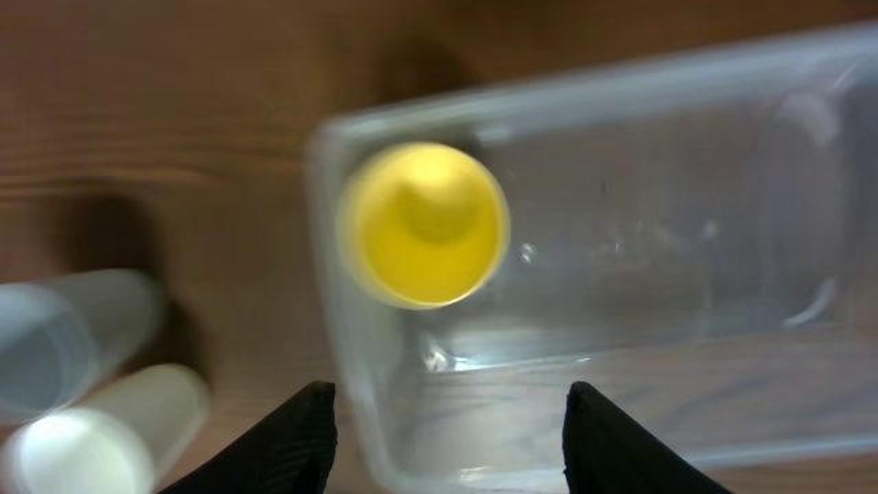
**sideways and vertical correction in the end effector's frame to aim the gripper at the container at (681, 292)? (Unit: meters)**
Right 0.163 m, down 0.089 m

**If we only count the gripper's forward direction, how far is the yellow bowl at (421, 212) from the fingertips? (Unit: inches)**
~5.9 in

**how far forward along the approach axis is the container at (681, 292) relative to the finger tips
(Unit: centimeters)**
~18.8 cm

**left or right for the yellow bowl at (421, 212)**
Left

